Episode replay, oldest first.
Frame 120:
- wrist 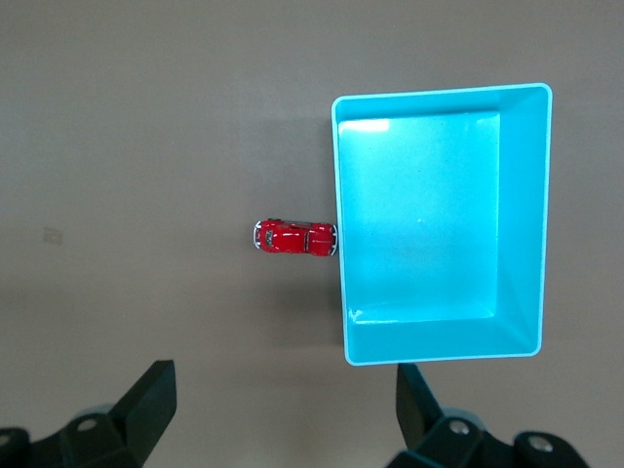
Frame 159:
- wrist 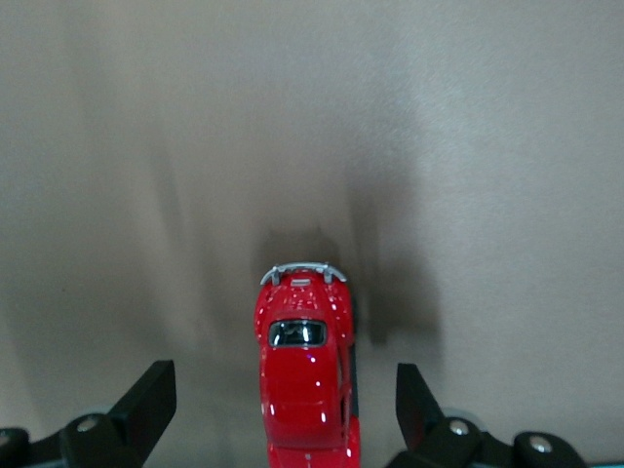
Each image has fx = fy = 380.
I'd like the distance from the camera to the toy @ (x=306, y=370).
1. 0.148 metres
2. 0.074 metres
1
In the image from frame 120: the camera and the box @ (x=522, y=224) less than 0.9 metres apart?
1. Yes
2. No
1
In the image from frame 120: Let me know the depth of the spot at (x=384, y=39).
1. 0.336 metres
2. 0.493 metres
2
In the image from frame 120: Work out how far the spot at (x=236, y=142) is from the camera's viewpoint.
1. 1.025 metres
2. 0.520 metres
2
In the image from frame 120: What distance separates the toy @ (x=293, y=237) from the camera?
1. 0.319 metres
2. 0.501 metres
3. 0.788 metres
2
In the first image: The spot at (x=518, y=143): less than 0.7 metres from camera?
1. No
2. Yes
2
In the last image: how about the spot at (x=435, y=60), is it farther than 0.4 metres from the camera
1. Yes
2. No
2
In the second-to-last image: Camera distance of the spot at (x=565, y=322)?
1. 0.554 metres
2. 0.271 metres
1
